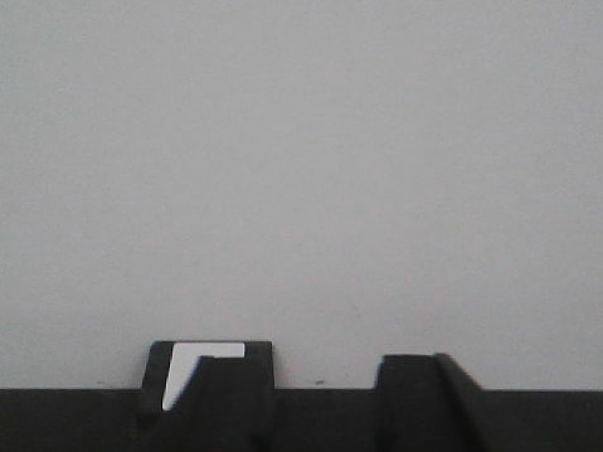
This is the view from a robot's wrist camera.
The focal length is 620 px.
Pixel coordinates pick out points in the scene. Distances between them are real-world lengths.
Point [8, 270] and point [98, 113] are 9.0 in apart.
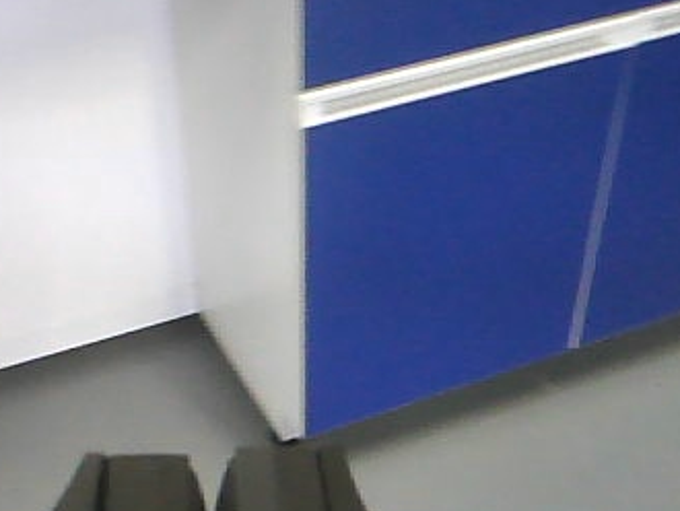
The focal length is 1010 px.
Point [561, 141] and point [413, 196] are 7.1 in apart.
